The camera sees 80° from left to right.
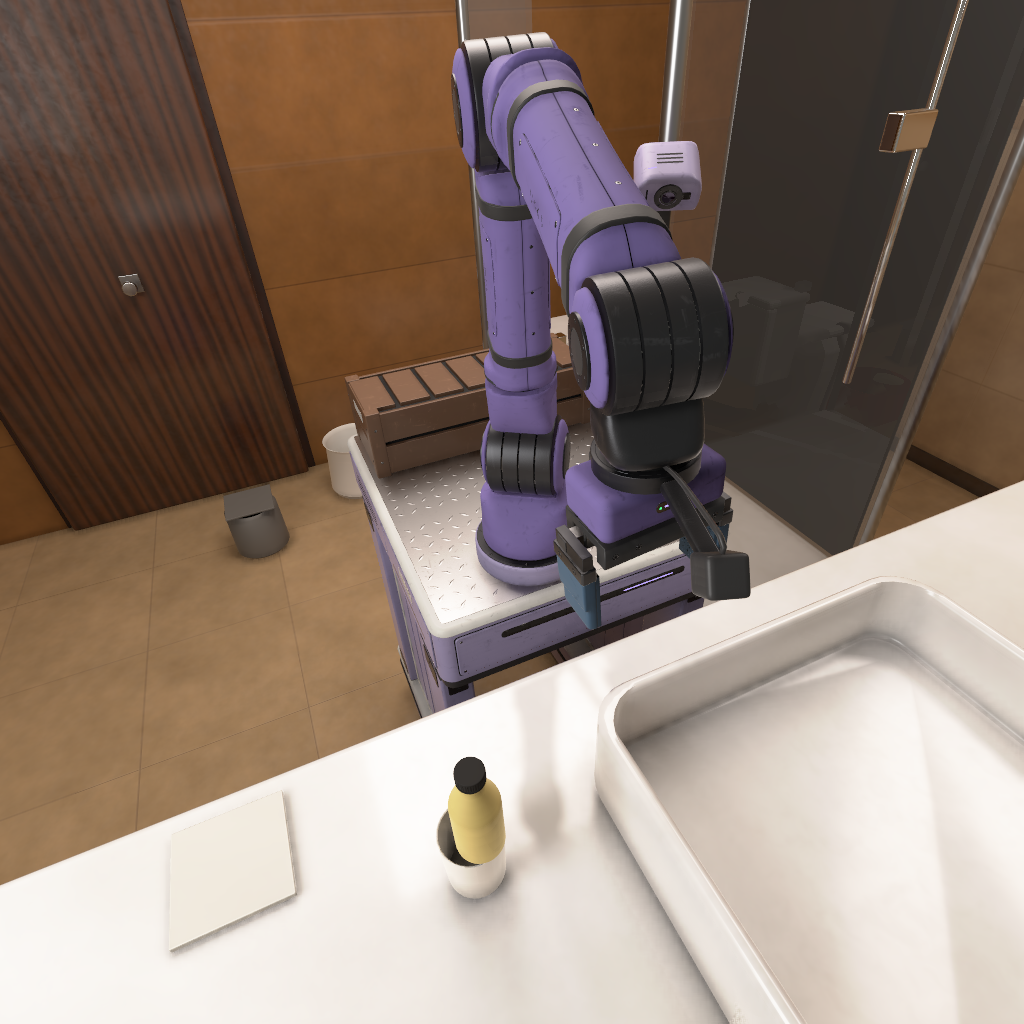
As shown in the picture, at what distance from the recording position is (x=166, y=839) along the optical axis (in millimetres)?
724

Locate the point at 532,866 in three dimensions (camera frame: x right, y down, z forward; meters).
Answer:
(0.023, 0.399, 0.679)

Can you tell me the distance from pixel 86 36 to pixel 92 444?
1477mm

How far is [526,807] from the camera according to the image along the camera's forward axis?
28.87 inches

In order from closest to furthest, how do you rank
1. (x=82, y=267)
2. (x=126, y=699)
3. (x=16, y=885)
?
(x=16, y=885) → (x=126, y=699) → (x=82, y=267)

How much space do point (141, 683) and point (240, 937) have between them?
1739mm

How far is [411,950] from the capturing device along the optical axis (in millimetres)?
621

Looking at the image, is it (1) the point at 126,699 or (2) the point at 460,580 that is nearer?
(2) the point at 460,580

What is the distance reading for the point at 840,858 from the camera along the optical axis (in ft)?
2.13

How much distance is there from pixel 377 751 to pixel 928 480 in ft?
9.56

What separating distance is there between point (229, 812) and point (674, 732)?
1.849ft

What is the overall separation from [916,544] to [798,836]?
64.6cm

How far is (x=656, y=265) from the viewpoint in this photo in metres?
0.32

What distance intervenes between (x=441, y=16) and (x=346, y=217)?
0.83 m

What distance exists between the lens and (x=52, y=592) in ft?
8.07

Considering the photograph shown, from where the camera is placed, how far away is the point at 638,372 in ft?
1.01

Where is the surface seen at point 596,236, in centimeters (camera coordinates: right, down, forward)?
(4.8, -15.6, 34.1)

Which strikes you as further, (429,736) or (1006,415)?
(1006,415)

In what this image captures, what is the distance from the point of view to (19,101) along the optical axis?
1969 millimetres

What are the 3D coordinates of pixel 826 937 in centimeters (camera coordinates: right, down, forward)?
(31.0, 41.9, 59.4)

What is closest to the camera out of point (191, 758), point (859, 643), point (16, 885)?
point (16, 885)

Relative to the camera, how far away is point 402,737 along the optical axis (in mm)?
818

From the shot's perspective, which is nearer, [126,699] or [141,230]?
[126,699]
